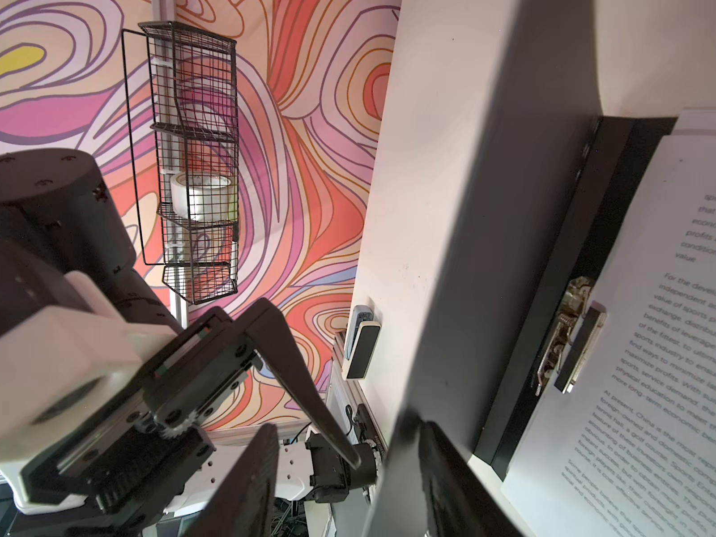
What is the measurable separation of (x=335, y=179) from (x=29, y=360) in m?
0.614

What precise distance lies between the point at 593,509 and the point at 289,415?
0.757 metres

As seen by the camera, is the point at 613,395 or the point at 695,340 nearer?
the point at 695,340

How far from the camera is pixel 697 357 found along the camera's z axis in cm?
18.1

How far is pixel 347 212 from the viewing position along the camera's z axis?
2.250 feet

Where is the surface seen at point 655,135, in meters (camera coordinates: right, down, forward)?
(0.189, -0.080, 0.201)

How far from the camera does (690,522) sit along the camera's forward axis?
183 mm

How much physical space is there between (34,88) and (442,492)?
0.704 meters

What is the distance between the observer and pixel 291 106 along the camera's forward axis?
22.45 inches

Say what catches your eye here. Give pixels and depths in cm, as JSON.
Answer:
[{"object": "metal clip", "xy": [577, 347], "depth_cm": 24.1}]

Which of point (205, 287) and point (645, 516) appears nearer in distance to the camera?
point (645, 516)

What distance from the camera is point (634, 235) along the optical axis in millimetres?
209

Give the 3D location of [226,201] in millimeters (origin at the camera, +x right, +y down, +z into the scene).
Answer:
(-208, -99, 462)

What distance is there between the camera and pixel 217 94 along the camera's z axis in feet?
1.677

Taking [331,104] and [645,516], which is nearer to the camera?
[645,516]

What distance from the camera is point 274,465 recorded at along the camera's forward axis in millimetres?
90

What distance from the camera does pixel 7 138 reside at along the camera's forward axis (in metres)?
0.444

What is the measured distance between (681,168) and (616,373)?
0.127m
